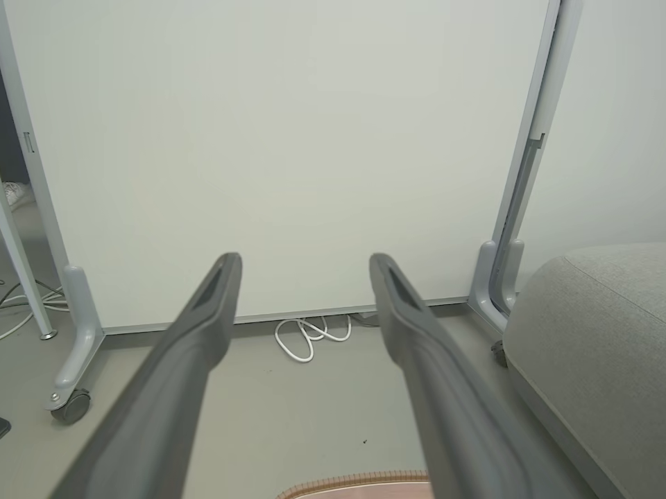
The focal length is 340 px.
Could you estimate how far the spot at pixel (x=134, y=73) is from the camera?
roughly 53.5 centimeters
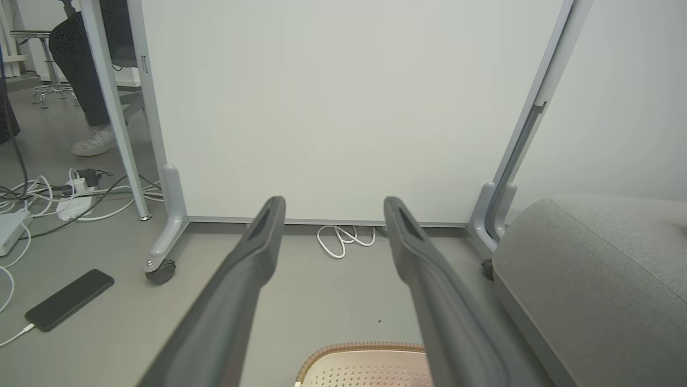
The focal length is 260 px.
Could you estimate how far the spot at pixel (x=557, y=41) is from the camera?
roughly 64.0 centimeters
